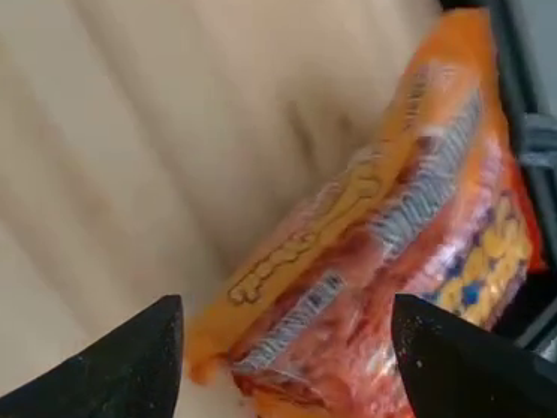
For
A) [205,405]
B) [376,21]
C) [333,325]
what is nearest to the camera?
[333,325]

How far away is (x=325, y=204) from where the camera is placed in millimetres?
154

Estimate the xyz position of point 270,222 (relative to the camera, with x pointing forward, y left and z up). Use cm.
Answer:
(19.1, 0.4, -0.5)

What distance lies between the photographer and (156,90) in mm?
164

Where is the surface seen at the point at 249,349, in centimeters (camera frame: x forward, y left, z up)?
(13.9, 0.9, -4.1)

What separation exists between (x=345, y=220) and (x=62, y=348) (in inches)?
3.99

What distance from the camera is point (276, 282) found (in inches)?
5.77

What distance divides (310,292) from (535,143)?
14.6 cm

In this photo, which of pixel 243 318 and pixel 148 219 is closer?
pixel 243 318

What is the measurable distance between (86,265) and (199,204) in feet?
0.147

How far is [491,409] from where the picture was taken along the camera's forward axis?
0.072 m

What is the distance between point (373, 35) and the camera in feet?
0.682

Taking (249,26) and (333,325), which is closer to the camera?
(333,325)

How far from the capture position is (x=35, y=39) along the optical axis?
0.144 m

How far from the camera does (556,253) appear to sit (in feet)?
0.811

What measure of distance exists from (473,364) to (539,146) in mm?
183

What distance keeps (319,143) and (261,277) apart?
2.83 inches

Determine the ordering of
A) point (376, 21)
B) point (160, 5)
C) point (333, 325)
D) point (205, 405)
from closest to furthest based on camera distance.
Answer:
point (333, 325), point (160, 5), point (205, 405), point (376, 21)

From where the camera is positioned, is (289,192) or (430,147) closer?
(430,147)

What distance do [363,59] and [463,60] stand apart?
55 millimetres

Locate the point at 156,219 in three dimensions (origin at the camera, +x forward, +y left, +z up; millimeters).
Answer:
(168, 43, -4)

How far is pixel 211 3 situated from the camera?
172 millimetres

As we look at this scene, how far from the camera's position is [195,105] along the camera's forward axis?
0.563 ft
